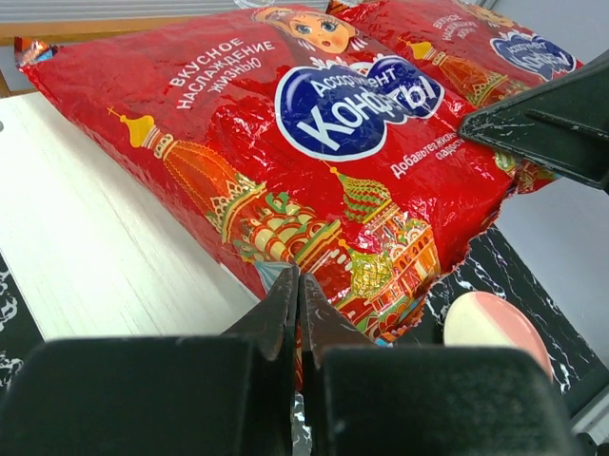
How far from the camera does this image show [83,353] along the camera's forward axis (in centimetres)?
3.3

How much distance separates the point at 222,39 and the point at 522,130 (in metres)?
0.176

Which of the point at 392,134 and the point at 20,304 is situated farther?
the point at 20,304

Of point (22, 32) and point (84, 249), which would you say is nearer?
point (84, 249)

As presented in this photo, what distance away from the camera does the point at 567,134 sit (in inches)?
7.91

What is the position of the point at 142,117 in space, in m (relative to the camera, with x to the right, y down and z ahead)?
(-0.075, -0.053, 0.170)

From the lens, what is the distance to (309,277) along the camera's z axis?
13.8 centimetres

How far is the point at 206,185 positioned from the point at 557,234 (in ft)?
2.642

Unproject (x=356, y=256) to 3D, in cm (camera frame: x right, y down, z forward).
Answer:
(2.1, 1.1, 15.6)

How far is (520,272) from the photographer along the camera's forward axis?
0.749 meters

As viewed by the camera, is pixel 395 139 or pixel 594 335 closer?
pixel 395 139

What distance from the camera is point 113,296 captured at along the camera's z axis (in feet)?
0.547

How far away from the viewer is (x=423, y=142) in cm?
20.1

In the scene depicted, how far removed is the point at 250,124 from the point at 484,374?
0.512 feet

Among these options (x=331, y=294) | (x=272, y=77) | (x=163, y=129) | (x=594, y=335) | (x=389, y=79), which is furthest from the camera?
(x=594, y=335)

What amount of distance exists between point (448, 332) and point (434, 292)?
7.8cm

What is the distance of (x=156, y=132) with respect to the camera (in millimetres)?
166

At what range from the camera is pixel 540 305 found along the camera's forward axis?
28.27 inches

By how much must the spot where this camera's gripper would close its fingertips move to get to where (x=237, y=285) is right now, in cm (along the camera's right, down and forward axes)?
(-3.2, 0.8, 3.6)

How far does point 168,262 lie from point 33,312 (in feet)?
0.190

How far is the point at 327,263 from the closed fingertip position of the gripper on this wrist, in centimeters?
1.3

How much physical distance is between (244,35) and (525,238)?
792mm

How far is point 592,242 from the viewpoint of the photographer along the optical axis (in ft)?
2.284

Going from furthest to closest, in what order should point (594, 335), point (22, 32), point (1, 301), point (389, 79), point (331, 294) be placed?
point (594, 335) → point (1, 301) → point (22, 32) → point (389, 79) → point (331, 294)

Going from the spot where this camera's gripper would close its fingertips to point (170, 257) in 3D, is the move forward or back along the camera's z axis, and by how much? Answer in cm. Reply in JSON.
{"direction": "forward", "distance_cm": 3.4}

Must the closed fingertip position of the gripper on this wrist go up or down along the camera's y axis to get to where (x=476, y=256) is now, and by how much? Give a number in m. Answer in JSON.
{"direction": "down", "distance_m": 0.030}

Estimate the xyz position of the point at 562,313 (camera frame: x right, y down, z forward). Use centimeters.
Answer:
(50.8, 16.3, 72.5)
